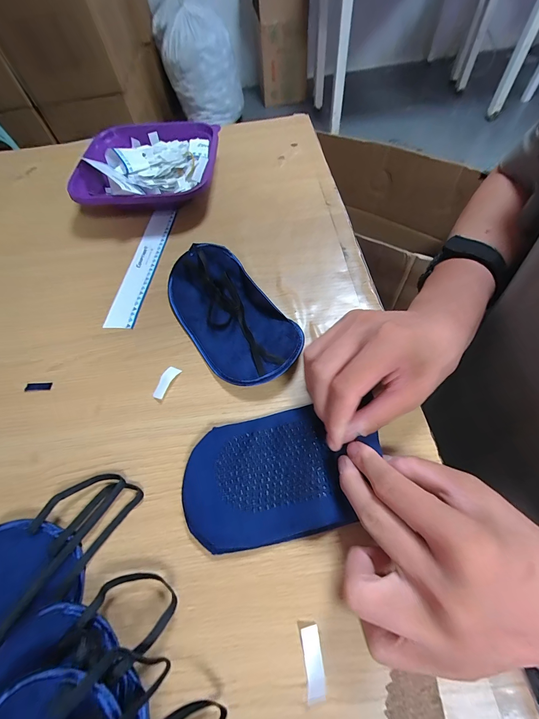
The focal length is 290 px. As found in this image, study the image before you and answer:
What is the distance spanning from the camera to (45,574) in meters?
0.198

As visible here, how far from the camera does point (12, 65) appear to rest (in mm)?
1250

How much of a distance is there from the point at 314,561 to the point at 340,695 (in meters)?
0.063

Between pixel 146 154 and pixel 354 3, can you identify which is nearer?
pixel 146 154

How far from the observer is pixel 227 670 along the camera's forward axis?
0.175 metres

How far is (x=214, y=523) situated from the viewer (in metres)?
0.205

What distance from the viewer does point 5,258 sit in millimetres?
377

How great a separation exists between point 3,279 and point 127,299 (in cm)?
17.6

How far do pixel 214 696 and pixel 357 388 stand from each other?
0.196 metres

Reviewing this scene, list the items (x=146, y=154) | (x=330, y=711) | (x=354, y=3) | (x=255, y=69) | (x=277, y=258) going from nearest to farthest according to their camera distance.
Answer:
(x=330, y=711) → (x=277, y=258) → (x=146, y=154) → (x=354, y=3) → (x=255, y=69)

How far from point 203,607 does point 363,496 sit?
0.127m

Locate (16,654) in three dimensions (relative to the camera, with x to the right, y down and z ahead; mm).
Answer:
(-147, 171, 171)

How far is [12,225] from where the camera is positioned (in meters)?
0.399

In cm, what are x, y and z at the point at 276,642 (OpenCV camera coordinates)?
(0.5, 17.3, 18.0)

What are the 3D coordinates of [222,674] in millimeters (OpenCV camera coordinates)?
(-28, 187, 175)

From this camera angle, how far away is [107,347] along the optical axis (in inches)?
11.71

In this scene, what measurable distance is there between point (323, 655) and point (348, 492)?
9.3 centimetres

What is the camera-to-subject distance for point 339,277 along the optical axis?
12.82 inches

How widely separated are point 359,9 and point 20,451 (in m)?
2.357

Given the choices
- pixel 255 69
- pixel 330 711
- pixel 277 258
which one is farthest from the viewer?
pixel 255 69

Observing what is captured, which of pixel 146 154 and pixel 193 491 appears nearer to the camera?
pixel 193 491

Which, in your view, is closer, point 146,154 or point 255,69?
point 146,154

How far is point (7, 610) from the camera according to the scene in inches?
7.31
